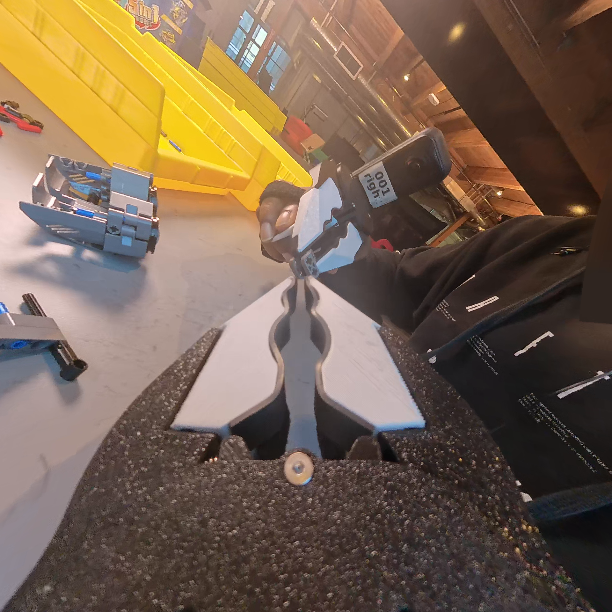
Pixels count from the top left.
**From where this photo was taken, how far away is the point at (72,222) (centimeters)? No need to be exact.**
16 centimeters, roughly.

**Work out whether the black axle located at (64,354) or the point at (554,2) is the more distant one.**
Looks like the point at (554,2).

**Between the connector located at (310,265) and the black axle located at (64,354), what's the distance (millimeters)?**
My estimate is 135 millimeters.

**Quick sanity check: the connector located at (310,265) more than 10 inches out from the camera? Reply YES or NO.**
NO

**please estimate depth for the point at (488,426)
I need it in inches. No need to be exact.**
Looks like 9 inches.

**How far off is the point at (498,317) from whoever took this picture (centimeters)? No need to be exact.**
The camera is 27 centimeters from the point at (498,317).

